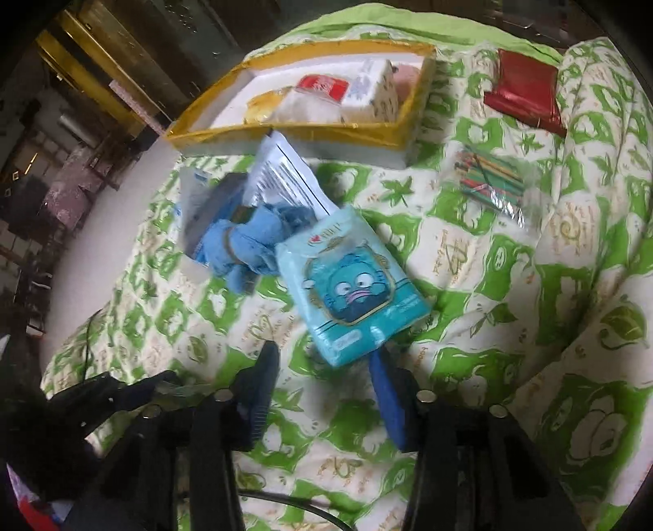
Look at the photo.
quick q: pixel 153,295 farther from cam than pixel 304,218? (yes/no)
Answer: Yes.
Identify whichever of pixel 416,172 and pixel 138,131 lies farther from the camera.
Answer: pixel 138,131
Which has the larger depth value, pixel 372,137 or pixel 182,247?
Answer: pixel 182,247
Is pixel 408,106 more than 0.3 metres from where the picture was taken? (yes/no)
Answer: No.
